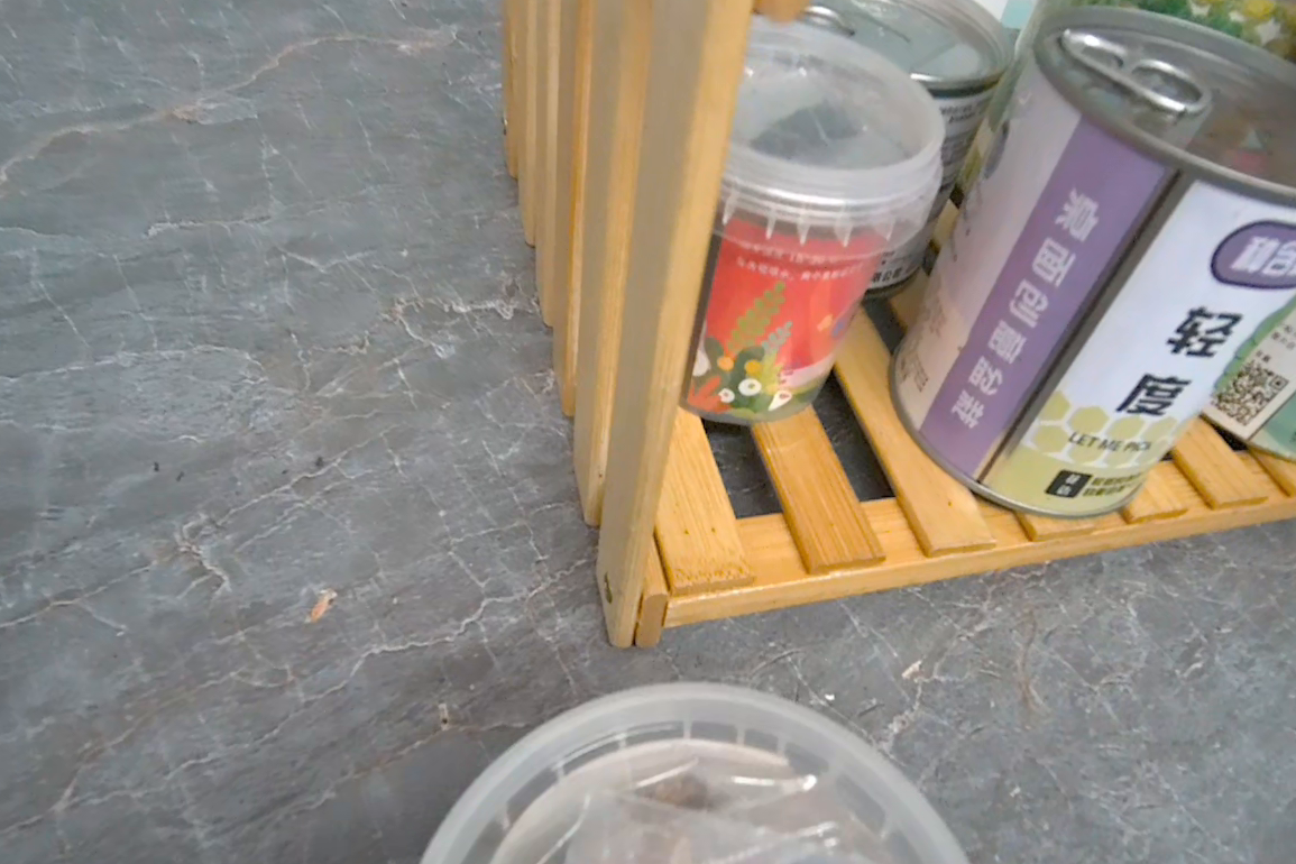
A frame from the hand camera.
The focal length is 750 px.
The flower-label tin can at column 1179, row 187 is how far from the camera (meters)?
Approximately 0.132 meters
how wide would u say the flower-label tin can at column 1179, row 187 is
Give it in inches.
Approximately 2.4 inches
